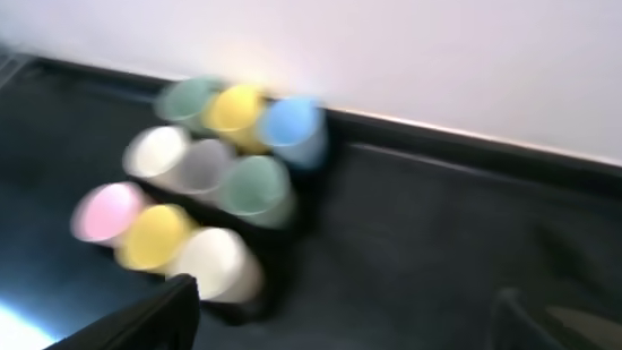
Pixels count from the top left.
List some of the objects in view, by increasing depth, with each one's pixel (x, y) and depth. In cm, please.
white cup: [224, 270]; 38.4 cm
yellow cup: [155, 238]; 41.9 cm
green cup: [258, 190]; 44.0 cm
pink cup: [106, 212]; 45.0 cm
gray cup: [200, 172]; 45.2 cm
blue cup: [294, 127]; 46.8 cm
white cup: [154, 155]; 47.3 cm
yellow cup: [234, 114]; 48.6 cm
green cup: [183, 103]; 51.2 cm

